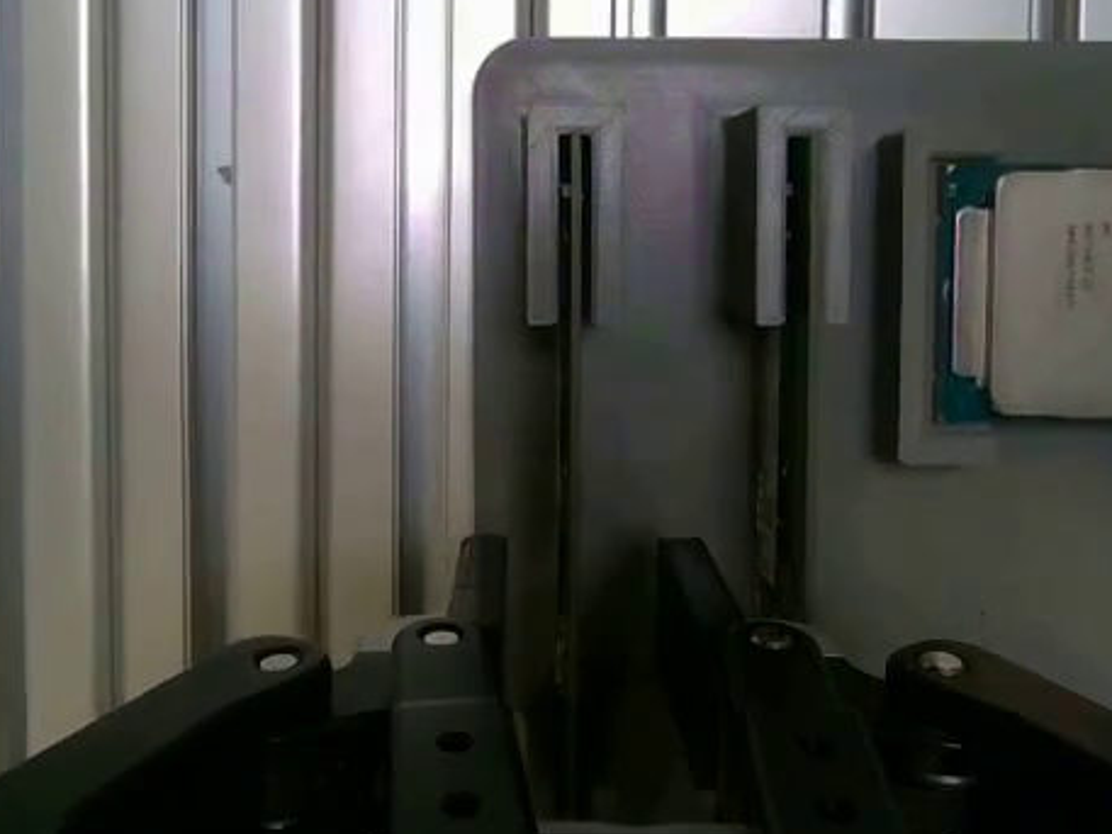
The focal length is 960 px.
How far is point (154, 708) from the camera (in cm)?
8.9
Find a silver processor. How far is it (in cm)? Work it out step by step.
Pixel: (1093, 292)
Edge pixels: (1088, 420), (1090, 165)
Size in pixels = sqrt((1090 - 1088)^2 + (420 - 165)^2) = 255 px
Real size ≈ 4.4 cm
Depth = focal length * real size / size in pixels = 960 * 4.4 / 255 = 16.6 cm
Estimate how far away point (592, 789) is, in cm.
17.4
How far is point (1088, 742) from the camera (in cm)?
8.4
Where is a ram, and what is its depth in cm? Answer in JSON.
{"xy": [570, 412], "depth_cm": 16.8}
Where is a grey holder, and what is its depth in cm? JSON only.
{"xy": [670, 166], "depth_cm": 17.3}
